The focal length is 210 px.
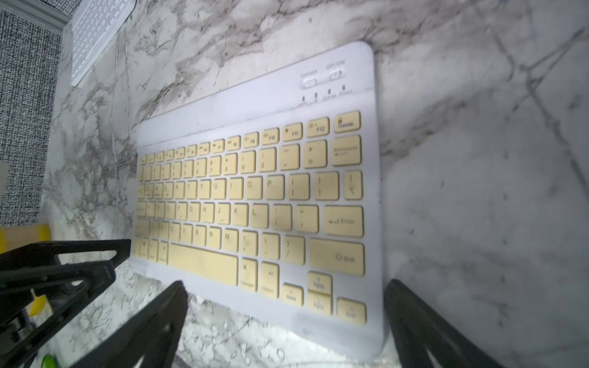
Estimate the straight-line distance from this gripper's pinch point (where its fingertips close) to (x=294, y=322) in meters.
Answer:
0.037

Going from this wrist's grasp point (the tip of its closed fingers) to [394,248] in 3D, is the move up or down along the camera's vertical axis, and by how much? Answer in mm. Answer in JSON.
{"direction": "up", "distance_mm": 20}

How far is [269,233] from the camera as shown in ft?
0.436

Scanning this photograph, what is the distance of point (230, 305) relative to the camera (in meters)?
0.146

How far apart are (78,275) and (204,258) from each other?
0.387ft

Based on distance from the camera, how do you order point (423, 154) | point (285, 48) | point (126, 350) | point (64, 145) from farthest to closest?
point (64, 145) > point (285, 48) > point (423, 154) > point (126, 350)

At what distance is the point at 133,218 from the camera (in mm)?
230

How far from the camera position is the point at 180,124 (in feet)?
0.648

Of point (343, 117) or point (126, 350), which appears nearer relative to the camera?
point (126, 350)

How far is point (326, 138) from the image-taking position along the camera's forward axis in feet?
0.390

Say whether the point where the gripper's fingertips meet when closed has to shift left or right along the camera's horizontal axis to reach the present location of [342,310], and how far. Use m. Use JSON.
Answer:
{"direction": "right", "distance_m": 0.028}

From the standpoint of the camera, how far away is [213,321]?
15.5 cm

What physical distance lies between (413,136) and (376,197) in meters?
0.031

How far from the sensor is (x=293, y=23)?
0.139 m

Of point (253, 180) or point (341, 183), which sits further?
point (253, 180)

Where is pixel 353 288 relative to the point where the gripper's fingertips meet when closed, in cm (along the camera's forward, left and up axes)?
(1.0, -3.3, -0.1)

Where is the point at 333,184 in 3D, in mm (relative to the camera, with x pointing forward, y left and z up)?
(114, -26, -3)

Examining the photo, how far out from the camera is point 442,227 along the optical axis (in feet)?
0.290

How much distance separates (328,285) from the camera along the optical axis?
0.111 meters

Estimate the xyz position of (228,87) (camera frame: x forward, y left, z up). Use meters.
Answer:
(0.167, 0.048, 0.070)

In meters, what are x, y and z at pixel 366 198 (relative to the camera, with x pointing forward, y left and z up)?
(0.105, -0.041, -0.009)

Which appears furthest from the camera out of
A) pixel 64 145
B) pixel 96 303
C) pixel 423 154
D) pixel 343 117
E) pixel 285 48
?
pixel 64 145

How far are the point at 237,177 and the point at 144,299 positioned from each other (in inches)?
6.52

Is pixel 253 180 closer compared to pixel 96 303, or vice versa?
pixel 253 180

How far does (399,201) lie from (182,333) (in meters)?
0.195

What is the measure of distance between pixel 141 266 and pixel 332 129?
22.9 centimetres

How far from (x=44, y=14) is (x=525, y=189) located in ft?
2.819
